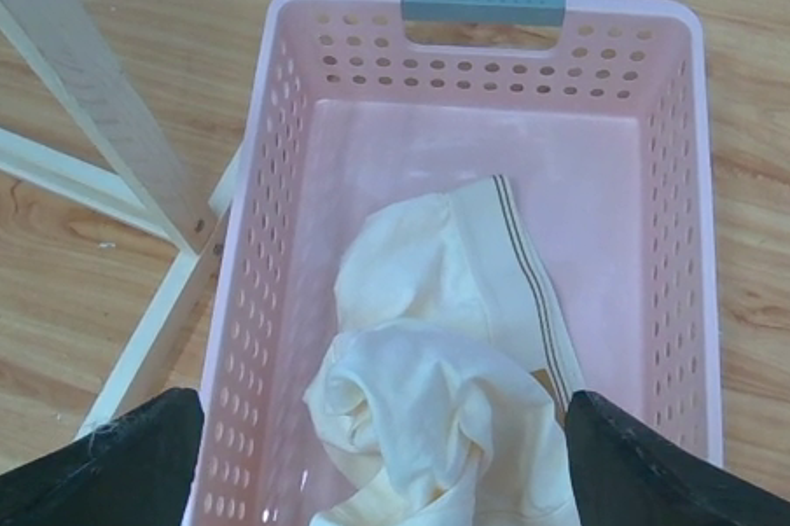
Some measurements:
1. what sideways move puts the gripper in line with the cloth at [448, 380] (centimeters)?
right by 1.9
2. Report fingertip-to-pink basket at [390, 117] range. (in centimeters) Just the number.
31.7
3. In this picture, how far from the camera is the cloth (centimeters)? Just the number.
27.3
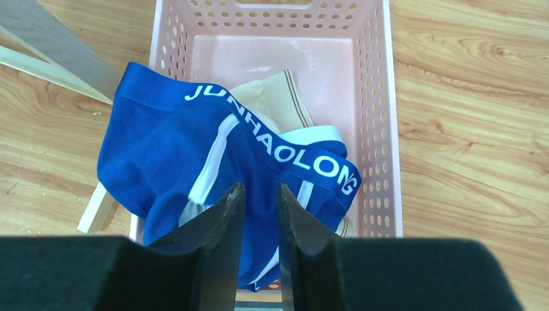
4. what sideways move puts the gripper in line with the cloth at [189, 145] (centimeters)?
left by 5.1
5. Report fingertip-to-pink basket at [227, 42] range. (in centimeters) Just the number.
24.1
6. In this picture, how far from the camera is the cloth at [189, 145] (centimeters)? Just the number.
19.3
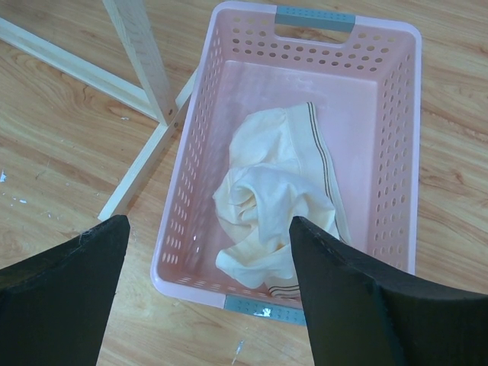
7. what sideways move puts the gripper in line with the pink basket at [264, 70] (centimeters)?
right by 5.8
8. Report fingertip-to-cloth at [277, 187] range. (in centimeters) Just the number.
10.6
9. In this picture, how far from the camera is the pink basket (centimeters)? Just the number.
40.8
